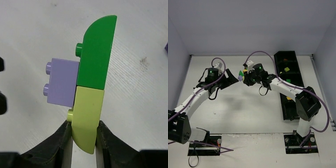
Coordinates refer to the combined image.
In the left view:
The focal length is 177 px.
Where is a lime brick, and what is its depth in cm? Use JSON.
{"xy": [86, 120], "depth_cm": 12.3}
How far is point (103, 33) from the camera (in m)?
0.112
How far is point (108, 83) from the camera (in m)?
0.283
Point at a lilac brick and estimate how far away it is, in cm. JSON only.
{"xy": [62, 81], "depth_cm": 12.0}
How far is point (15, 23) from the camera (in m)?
0.334
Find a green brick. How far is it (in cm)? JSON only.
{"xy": [96, 55], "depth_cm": 11.4}
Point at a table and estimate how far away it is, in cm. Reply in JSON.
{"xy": [10, 19], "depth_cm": 33.8}
